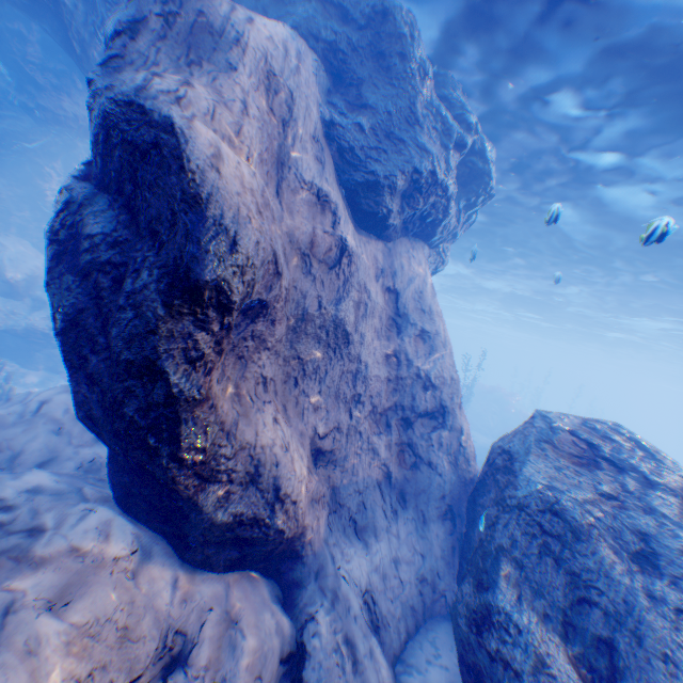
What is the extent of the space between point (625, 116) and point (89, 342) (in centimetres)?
1192

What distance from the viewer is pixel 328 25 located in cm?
707

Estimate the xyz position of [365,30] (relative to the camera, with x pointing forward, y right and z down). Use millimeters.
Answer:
(7199, 506, -6558)

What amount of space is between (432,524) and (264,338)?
5219 millimetres

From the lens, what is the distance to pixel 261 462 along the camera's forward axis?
413 centimetres

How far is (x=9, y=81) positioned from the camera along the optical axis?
12.3m

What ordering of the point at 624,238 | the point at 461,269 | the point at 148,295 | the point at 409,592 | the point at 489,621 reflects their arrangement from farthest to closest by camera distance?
the point at 461,269
the point at 624,238
the point at 409,592
the point at 489,621
the point at 148,295

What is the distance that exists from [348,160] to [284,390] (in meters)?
4.74

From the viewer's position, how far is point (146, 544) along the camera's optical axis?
12.0ft

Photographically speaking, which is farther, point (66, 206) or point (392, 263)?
point (392, 263)

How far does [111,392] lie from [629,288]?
25.1 metres

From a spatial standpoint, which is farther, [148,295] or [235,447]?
[235,447]

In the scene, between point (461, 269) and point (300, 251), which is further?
point (461, 269)

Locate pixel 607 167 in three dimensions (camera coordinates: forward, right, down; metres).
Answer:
(10.16, 7.92, -5.19)

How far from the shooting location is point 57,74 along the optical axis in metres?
11.4

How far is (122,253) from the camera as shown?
3566mm

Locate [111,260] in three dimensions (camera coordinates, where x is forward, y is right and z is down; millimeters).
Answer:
(3574, -2407, -843)

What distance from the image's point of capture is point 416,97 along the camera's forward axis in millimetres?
7359

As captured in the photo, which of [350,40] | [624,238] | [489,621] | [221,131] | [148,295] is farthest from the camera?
[624,238]

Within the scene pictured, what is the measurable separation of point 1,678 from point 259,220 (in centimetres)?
414

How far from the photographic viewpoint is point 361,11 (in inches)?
280

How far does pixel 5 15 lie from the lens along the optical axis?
1008cm

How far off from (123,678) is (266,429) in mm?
2443
